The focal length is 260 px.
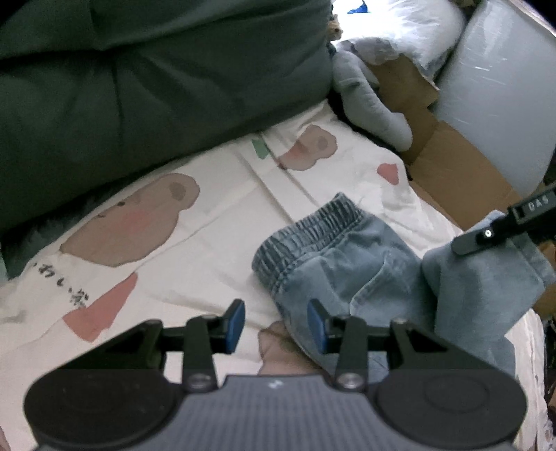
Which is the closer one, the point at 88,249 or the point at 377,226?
the point at 88,249

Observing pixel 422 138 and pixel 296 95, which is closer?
pixel 296 95

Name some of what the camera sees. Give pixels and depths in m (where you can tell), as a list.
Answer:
- open cardboard box [451, 166]: 0.623 m
- bear-print bed sheet [156, 243]: 0.258 m
- dark green quilt [139, 86]: 0.237 m
- grey plush toy [368, 101]: 0.471 m
- elastic waistband [305, 229]: 0.260 m
- white wrapped roll [496, 104]

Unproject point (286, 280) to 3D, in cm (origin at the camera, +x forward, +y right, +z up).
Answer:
(22.2, 0.7, -3.7)

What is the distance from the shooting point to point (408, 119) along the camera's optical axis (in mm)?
632

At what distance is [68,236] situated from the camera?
0.221m

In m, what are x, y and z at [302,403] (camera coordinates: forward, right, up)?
(0.049, 0.005, -0.037)

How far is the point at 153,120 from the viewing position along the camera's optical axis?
0.277 metres

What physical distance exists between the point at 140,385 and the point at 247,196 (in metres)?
0.312

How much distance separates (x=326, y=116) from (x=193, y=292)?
463mm

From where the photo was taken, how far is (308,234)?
0.838 feet

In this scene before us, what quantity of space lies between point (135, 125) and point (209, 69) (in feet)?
0.428

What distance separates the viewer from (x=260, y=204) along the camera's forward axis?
1.125 ft

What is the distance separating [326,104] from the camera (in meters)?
0.506

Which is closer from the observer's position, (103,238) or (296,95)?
(103,238)

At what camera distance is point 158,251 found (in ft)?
0.832

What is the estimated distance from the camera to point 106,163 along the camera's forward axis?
25.5 cm

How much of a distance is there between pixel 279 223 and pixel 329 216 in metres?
0.073
